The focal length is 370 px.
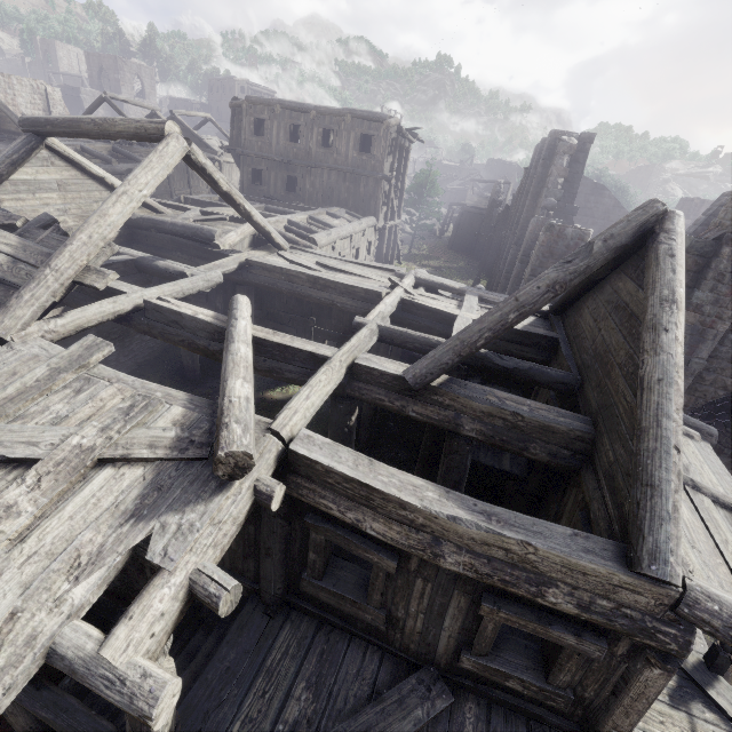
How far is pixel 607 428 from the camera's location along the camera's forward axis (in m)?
5.37

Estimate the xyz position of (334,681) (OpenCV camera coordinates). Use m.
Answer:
(-0.44, 4.39, 5.09)

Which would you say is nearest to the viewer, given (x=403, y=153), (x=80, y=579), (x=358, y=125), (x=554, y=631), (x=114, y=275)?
(x=80, y=579)

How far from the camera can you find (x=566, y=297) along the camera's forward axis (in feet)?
30.6

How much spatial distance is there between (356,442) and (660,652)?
31.4 feet

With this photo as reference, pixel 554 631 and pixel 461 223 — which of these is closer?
pixel 554 631

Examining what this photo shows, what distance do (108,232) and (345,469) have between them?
20.4 ft

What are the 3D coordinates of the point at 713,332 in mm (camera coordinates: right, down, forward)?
(10855, -1055, 11445)

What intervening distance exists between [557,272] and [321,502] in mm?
4923

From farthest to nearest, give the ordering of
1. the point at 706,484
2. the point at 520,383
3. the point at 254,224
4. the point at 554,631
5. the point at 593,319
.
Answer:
the point at 520,383 > the point at 254,224 > the point at 593,319 > the point at 706,484 > the point at 554,631

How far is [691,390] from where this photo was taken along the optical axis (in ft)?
41.3

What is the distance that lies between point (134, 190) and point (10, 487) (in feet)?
18.7

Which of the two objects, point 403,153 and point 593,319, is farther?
point 403,153

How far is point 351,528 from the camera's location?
483 centimetres

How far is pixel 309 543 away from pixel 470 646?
8.28 ft

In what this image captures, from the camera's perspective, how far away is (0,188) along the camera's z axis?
8.85 metres

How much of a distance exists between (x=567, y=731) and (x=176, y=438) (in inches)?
252

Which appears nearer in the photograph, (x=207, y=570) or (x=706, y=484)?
(x=207, y=570)

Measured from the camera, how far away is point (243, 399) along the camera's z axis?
457 centimetres

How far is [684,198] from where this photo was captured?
40.2 metres

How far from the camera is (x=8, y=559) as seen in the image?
3.31m

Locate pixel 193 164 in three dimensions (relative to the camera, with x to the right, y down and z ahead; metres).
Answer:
(-3.87, -4.54, 8.23)

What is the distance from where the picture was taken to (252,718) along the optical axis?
4656mm
